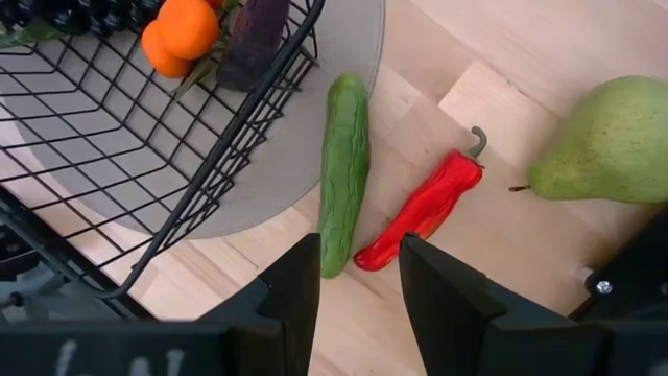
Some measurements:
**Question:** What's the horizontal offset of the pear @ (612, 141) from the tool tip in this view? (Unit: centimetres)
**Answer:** It comes to 15.0 centimetres to the right.

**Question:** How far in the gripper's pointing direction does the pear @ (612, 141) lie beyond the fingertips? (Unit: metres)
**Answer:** 0.095 metres more.

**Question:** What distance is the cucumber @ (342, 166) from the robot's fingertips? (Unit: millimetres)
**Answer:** It's 148 millimetres.

